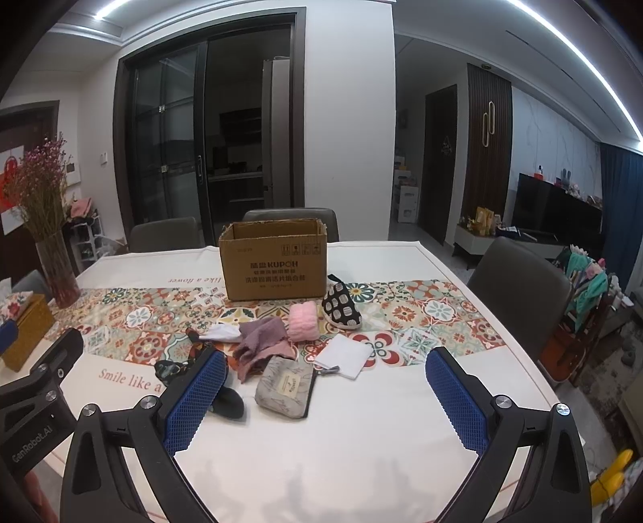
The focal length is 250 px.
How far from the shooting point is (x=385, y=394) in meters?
0.344

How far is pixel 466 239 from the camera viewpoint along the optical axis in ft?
7.588

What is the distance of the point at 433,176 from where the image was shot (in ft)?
10.048

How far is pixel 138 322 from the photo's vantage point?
46.6 centimetres

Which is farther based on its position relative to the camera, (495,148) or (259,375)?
(495,148)

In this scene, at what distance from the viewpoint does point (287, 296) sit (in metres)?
0.569

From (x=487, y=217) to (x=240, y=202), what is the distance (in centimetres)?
327.1

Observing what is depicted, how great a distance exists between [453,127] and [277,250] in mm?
3023

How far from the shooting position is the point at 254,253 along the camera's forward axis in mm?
508

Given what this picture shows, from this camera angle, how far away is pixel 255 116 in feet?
9.812

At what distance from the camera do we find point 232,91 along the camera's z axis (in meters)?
2.726

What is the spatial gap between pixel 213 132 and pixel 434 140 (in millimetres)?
3288

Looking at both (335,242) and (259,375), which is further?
(335,242)

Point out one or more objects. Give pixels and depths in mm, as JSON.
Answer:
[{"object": "white folded cloth", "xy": [344, 356], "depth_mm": 413}, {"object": "white sock", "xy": [221, 333], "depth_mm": 449}, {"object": "pink fluffy roll", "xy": [302, 326], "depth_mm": 424}, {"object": "white tablecloth", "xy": [322, 463], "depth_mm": 248}, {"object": "black spotted pouch", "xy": [340, 308], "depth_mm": 476}, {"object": "open cardboard box", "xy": [274, 264], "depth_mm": 526}]

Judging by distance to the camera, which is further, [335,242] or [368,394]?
[335,242]

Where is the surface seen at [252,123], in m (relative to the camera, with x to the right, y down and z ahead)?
(-1.083, -2.274, 3.055)

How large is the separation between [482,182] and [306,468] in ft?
9.788

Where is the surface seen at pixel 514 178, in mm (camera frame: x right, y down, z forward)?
(2300, -1204, 2194)
